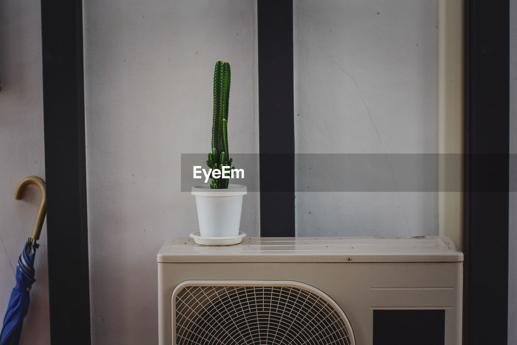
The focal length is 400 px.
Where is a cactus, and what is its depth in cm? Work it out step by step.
Position in the image: (219, 124)
Opposite edges: (219, 187), (221, 61)
Span in pixels = √((221 − 219)² + (187 − 61)²) = 126 px
Physical span ≈ 33.1 cm
Distance = focal length × physical span ÷ span in pixels = 400 × 33.1 ÷ 126 = 105.1 cm
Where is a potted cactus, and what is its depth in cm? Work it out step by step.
Position in the image: (220, 190)
Opposite edges: (219, 245), (221, 62)
Span in pixels = √((221 − 219)² + (245 − 62)²) = 183 px
Physical span ≈ 47.1 cm
Distance = focal length × physical span ÷ span in pixels = 400 × 47.1 ÷ 183 = 103.0 cm
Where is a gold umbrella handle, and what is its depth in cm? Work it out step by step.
Position in the image: (41, 204)
Opposite edges: (29, 175), (38, 239)
Span in pixels = √((38 − 29)² + (239 − 175)²) = 65 px
Physical span ≈ 19.2 cm
Distance = focal length × physical span ÷ span in pixels = 400 × 19.2 ÷ 65 = 118.2 cm
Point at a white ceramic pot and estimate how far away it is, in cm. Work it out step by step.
Position in the image: (219, 209)
Opposite edges: (216, 237), (221, 189)
Span in pixels = √((221 − 216)² + (237 − 189)²) = 48 px
Physical span ≈ 12.1 cm
Distance = focal length × physical span ÷ span in pixels = 400 × 12.1 ÷ 48 = 100.8 cm
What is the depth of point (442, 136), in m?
1.22
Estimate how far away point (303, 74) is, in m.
1.24
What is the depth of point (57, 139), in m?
1.17
